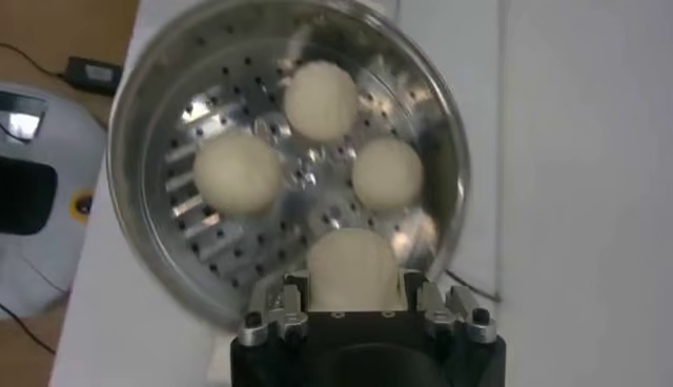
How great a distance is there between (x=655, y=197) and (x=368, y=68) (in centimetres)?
55.7

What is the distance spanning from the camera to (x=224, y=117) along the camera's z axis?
0.337 m

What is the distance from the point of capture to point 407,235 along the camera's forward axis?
36.0cm

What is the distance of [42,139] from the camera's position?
85.7 cm

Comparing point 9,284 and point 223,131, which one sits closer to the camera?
point 223,131

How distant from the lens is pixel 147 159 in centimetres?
30.8

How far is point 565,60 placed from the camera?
0.606 metres

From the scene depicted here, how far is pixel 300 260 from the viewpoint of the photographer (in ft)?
1.109

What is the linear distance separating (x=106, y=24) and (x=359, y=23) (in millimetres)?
1229

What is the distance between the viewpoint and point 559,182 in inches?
22.82

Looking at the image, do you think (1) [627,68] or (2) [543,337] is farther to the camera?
(1) [627,68]

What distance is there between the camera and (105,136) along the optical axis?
91.9 centimetres

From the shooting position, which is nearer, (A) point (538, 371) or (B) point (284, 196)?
(B) point (284, 196)

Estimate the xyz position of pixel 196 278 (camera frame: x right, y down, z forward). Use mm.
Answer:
(-126, 69, 304)

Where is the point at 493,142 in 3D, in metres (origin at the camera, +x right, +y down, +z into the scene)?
(0.271, -0.101, 0.605)

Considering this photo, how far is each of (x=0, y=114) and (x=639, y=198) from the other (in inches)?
55.07

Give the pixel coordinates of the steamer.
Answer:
(158, 263)

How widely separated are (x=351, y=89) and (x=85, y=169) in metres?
0.847
